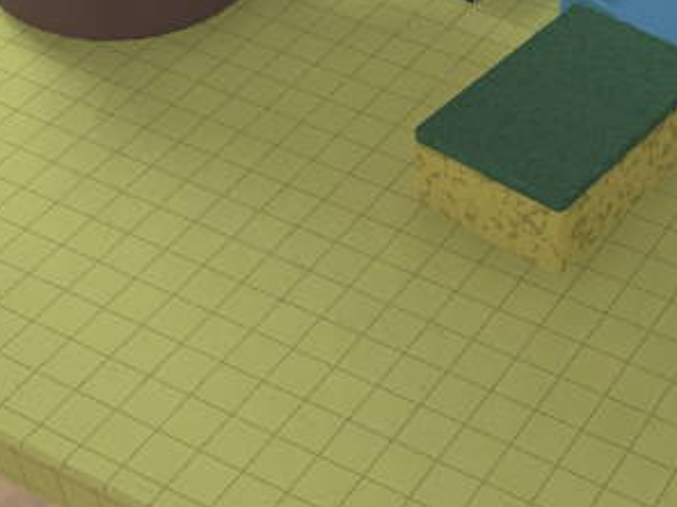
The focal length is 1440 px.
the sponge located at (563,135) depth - 0.529 m
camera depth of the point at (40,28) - 0.657 m
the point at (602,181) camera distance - 0.521 m
